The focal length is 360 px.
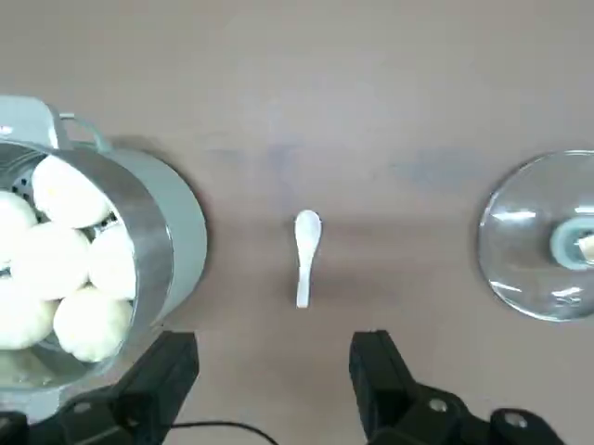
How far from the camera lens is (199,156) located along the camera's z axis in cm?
50.8

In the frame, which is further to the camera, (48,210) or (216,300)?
(216,300)

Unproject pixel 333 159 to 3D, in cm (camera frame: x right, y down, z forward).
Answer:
(4.7, -9.2, 49.9)

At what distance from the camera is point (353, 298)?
0.529m

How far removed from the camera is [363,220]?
1.673 ft

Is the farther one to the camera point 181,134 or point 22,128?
point 181,134

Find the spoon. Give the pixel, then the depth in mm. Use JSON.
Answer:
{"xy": [305, 256], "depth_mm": 510}

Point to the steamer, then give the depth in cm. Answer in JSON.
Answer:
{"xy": [175, 250], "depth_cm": 39.3}

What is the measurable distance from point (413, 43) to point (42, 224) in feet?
1.610

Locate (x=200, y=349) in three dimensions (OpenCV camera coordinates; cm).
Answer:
(-15.4, 19.1, 55.6)

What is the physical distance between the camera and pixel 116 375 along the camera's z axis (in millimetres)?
571

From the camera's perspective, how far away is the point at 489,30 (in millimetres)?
462

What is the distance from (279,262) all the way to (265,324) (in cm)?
9.8

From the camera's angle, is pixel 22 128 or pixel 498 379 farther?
pixel 498 379

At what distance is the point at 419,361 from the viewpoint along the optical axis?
539mm

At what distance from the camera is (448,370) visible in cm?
53.8

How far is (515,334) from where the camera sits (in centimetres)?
52.4

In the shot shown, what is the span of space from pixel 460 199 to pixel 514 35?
0.724ft

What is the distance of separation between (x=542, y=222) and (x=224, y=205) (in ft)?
1.443
